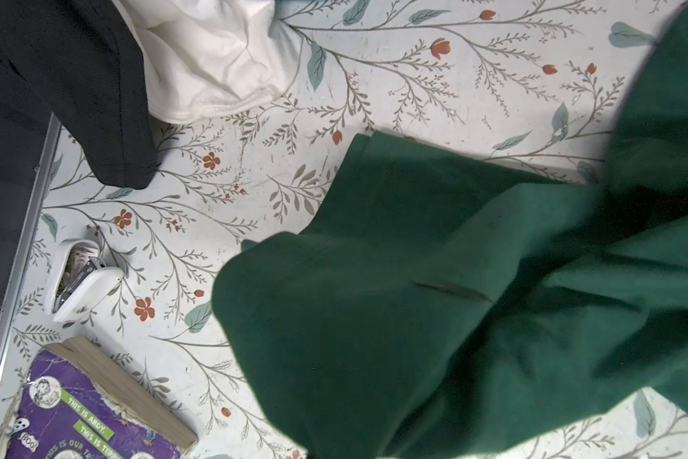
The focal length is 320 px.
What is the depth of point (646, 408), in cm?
20.1
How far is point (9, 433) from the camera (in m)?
0.23
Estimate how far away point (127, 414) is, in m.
0.23
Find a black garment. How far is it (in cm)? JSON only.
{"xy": [45, 19], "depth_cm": 18.9}
